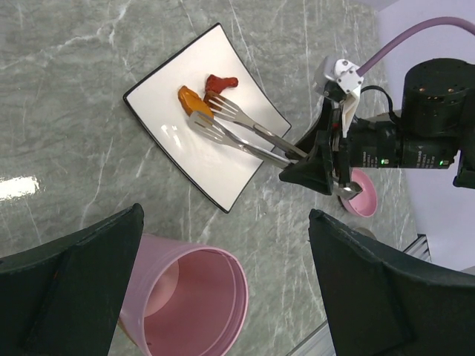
measured fingertip distance to the white square plate @ (220, 170) (cm)	29.4
